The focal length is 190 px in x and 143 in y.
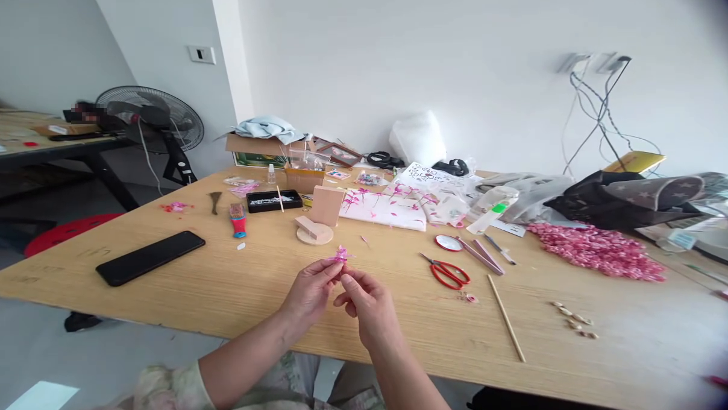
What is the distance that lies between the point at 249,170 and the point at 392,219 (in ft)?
2.243

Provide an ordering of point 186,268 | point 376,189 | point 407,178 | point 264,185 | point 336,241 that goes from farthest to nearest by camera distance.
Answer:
point 407,178 > point 376,189 > point 264,185 > point 336,241 > point 186,268

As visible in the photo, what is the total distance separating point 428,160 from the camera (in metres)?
1.128

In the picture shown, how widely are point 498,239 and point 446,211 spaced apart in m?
0.177

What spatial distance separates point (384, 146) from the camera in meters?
1.207

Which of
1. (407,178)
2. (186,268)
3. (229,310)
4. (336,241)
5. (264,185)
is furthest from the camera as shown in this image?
(407,178)

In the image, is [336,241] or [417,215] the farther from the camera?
[417,215]

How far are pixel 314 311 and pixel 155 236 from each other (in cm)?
43.7

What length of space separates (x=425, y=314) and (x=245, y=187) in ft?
2.257

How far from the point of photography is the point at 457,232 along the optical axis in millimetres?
640

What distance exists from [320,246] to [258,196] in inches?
12.82

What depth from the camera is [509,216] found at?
77.5cm

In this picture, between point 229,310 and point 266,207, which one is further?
point 266,207

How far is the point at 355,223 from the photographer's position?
0.555 metres

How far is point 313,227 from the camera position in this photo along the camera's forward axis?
47.1 cm

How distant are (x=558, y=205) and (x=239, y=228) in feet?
3.834

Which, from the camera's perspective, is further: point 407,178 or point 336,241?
point 407,178

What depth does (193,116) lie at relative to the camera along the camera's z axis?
89.8 centimetres

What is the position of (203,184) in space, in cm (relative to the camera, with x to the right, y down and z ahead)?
(-56.8, -9.5, 58.7)

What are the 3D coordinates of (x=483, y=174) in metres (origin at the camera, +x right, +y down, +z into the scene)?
(0.684, -0.238, 1.235)

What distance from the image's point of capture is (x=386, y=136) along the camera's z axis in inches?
46.38

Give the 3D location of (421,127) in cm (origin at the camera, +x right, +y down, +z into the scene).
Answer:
(30.6, -57.0, 110.6)

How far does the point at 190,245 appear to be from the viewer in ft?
1.191
